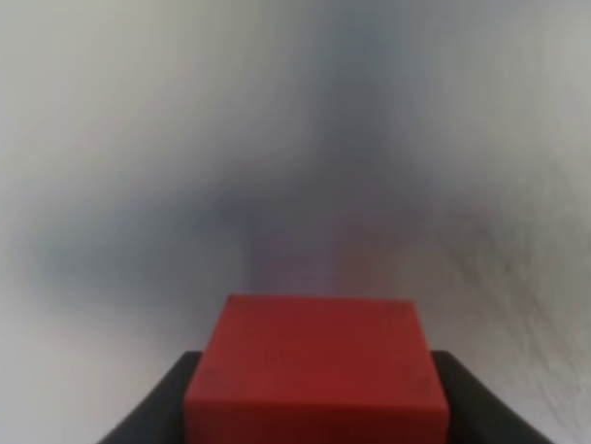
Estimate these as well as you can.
How far back from the lens is the spot at pixel (462,38) in cm? 13.0
Quick one: how much further out is the spot at pixel (93,268) than the red cube @ (317,380) in cm? 6.1
What distance separates the spot at pixel (377,120) from the camera in cm? 13.8
Range to the spot at pixel (253,199) in cm? 14.7
